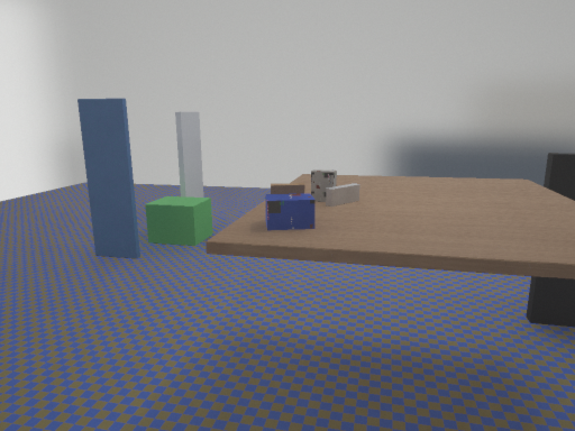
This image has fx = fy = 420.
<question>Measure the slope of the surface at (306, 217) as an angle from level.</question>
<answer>around 90 deg</answer>
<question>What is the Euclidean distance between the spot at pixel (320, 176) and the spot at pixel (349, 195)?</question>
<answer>around 11.0 cm</answer>
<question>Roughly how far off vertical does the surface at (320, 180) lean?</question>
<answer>around 0 deg</answer>
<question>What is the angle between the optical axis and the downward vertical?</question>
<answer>around 77 deg</answer>
